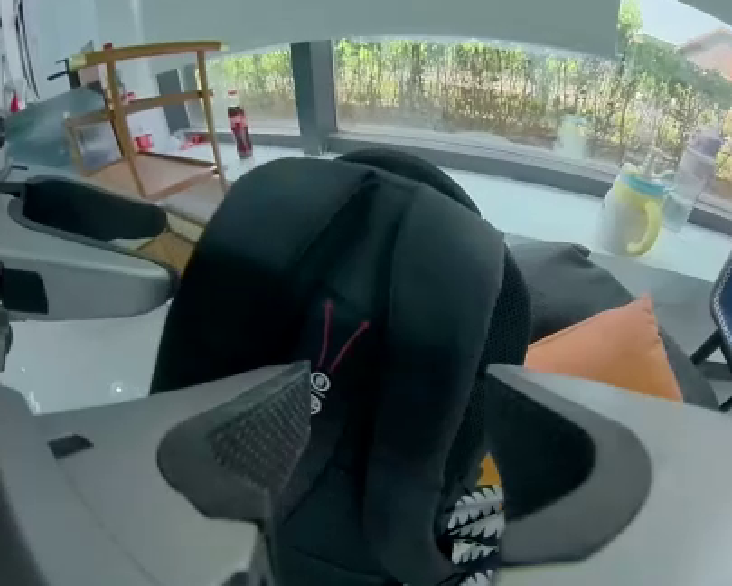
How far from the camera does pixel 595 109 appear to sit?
507 mm

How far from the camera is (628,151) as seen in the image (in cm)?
53.9

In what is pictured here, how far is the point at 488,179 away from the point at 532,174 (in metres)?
0.132

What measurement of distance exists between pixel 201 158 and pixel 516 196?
1181 millimetres

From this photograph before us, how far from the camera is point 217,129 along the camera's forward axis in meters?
1.101

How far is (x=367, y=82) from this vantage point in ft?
2.450

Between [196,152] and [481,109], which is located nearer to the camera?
[481,109]

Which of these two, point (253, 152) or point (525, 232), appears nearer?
point (525, 232)

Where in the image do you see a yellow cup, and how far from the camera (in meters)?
(635, 210), 0.378 meters

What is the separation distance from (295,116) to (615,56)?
106.9 centimetres

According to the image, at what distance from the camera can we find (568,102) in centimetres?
53.1

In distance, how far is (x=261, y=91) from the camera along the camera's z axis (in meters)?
0.939

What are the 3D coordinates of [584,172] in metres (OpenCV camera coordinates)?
(0.636, -0.318, 0.602)

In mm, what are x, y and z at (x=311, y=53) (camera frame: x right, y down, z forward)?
(-188, -731, 646)

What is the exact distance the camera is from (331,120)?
0.872 meters

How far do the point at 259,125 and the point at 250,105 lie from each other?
0.113 metres

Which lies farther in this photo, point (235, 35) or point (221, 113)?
point (221, 113)

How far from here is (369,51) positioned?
26.13 inches
